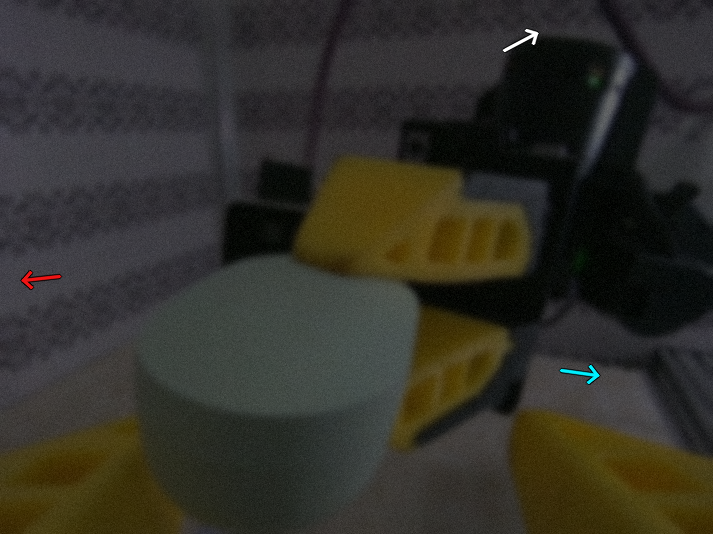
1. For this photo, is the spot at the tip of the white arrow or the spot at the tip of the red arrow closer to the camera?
the spot at the tip of the red arrow
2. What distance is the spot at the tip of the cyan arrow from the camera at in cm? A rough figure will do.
approx. 57 cm
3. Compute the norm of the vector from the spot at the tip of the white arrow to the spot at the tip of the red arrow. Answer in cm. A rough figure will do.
approx. 72 cm
